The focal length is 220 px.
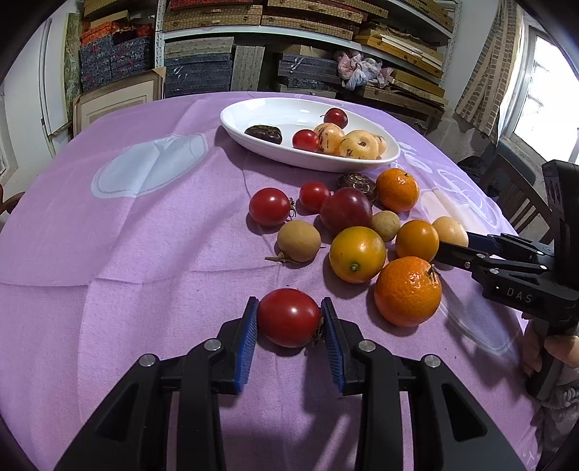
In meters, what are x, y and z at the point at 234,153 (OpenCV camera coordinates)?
(-0.067, -0.111, 0.242)

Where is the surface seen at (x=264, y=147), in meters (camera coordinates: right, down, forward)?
(-0.025, -0.096, 0.200)

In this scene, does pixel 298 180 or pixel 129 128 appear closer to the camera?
pixel 298 180

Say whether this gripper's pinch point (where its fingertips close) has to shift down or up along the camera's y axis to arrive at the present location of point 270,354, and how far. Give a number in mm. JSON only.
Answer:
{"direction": "down", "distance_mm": 24}

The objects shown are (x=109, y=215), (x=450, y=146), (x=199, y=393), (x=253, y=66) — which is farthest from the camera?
(x=450, y=146)

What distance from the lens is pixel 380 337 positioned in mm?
125

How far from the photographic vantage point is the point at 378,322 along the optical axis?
0.132 meters

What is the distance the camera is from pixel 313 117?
352 mm

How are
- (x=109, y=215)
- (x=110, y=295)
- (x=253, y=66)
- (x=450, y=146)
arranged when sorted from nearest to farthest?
(x=110, y=295), (x=109, y=215), (x=253, y=66), (x=450, y=146)

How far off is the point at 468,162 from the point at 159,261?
1516 millimetres

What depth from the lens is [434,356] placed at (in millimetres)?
63

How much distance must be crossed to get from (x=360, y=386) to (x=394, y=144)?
314 mm

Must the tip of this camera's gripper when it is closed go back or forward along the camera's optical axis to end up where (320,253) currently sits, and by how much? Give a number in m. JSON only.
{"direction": "forward", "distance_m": 0.031}

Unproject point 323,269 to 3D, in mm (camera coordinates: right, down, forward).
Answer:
(23, 16, 153)

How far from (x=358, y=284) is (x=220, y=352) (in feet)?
0.350

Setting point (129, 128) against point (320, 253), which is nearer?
point (320, 253)

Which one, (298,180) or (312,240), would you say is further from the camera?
(298,180)

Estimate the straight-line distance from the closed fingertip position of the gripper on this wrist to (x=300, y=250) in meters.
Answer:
0.036

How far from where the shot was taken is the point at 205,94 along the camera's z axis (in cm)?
47.9

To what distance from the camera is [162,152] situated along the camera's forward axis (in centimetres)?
23.8

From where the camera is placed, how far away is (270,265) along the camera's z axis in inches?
5.90

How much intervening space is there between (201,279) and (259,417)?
0.091 m

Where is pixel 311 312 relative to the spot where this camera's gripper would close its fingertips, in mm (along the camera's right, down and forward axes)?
(10, -3, -26)

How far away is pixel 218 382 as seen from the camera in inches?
2.41

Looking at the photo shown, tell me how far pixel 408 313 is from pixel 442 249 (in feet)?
0.274

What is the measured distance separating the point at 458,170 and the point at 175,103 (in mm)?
706

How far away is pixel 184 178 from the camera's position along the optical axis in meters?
0.202
